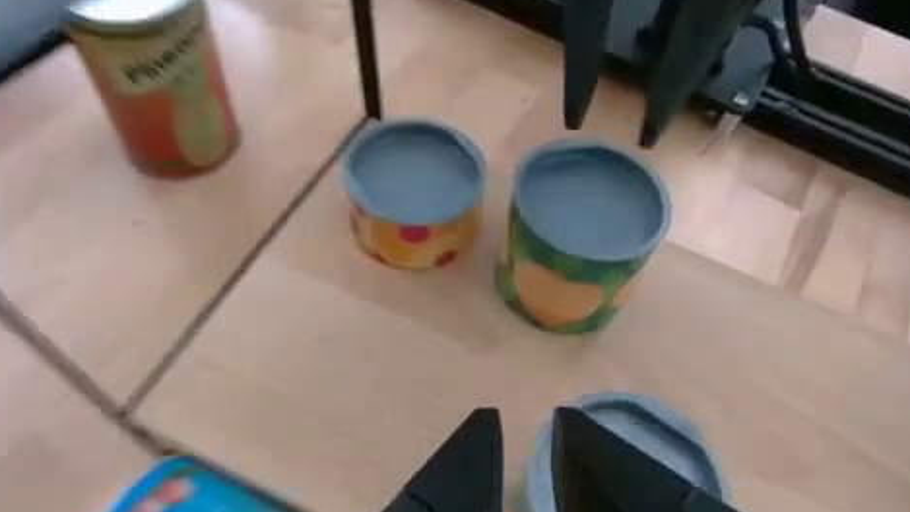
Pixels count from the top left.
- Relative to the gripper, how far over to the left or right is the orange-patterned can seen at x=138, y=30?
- 162 millimetres left
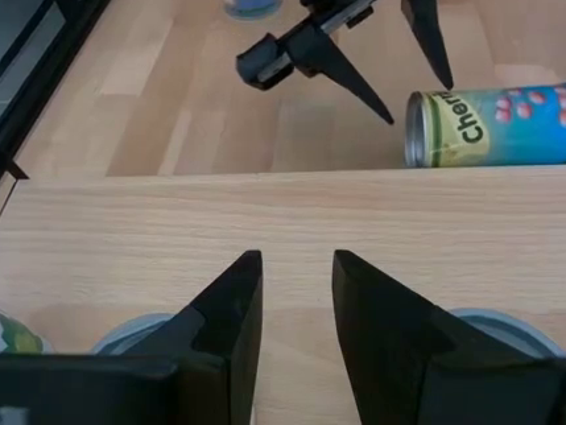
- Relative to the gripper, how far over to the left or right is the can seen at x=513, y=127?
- 147 millimetres right
